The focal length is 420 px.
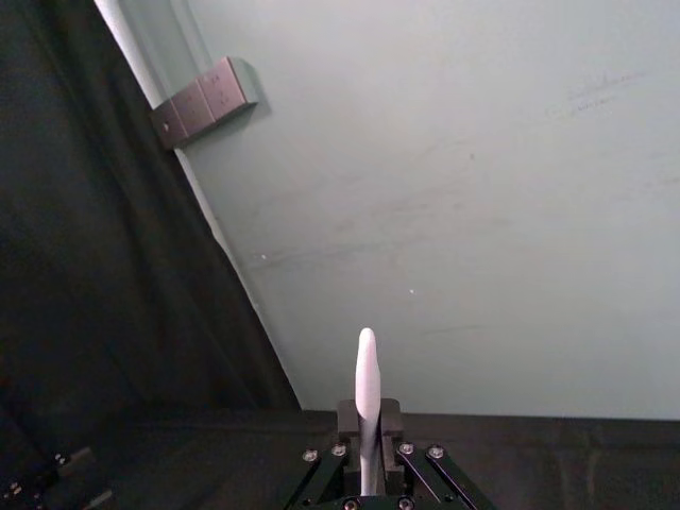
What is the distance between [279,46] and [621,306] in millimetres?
714

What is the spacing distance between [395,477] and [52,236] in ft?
3.00

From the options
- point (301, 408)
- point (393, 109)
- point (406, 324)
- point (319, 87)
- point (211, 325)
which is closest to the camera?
point (393, 109)

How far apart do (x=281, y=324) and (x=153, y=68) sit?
0.64 meters

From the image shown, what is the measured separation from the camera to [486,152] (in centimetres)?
65.2

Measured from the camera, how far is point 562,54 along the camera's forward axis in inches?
22.03

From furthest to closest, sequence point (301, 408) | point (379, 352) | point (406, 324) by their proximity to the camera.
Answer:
point (301, 408) → point (379, 352) → point (406, 324)

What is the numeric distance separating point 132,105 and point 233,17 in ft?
1.00

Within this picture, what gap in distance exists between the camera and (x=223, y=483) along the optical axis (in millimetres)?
525

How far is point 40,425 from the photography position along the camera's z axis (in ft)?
2.63

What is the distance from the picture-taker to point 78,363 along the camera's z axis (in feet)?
2.79

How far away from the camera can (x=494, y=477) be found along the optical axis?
386mm

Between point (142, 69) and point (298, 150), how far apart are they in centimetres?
40.6

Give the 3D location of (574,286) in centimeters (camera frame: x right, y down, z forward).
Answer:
(37.4, 4.8, 66.2)

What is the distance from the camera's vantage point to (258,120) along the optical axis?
82.6 centimetres

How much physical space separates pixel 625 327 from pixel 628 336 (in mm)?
16

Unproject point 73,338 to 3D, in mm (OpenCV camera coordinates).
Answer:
(-541, 168, 845)

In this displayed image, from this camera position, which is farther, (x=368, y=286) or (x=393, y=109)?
(x=368, y=286)

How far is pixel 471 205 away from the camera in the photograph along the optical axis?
69.2 cm

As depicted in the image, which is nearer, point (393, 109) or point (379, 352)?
point (393, 109)

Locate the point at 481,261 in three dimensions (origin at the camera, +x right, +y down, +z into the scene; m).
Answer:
(0.245, 0.010, 0.719)

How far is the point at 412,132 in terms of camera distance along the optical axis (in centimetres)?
69.3

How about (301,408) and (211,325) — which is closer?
(211,325)
